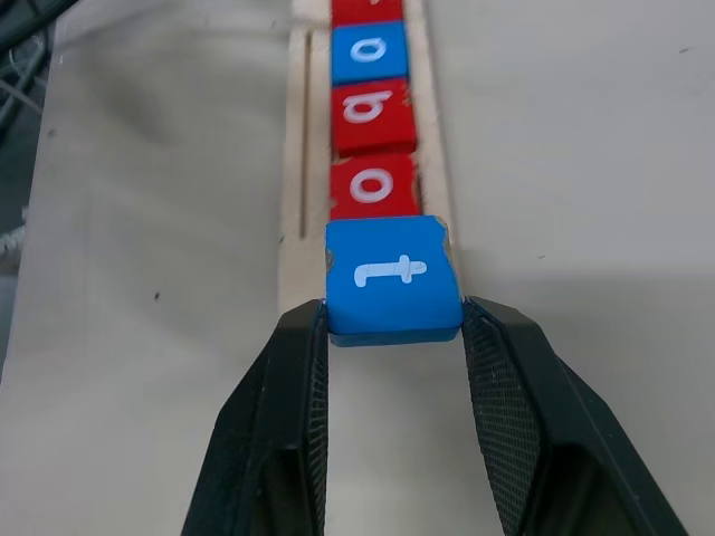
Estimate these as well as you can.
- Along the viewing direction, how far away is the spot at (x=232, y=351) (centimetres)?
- about 14.8 cm
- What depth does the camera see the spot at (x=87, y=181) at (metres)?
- about 0.188 m
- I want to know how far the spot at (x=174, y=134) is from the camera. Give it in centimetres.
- about 19.3 cm
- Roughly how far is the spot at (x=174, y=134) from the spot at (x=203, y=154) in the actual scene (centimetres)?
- about 2.0 cm
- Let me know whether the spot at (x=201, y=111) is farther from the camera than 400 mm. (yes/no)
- no
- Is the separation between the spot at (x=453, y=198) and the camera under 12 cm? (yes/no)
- no
